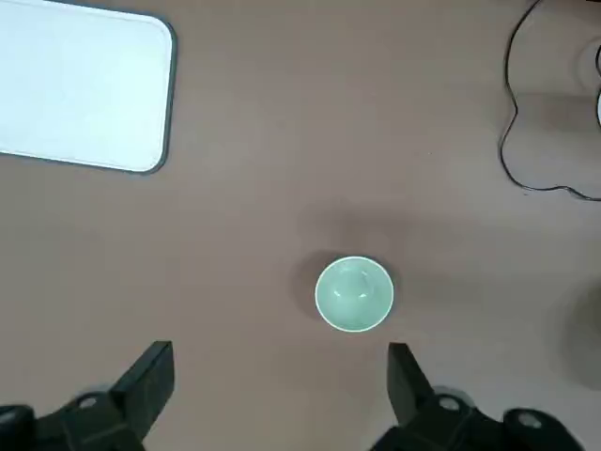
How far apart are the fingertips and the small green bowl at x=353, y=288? ~45.0 cm
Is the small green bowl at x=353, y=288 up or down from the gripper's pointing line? down
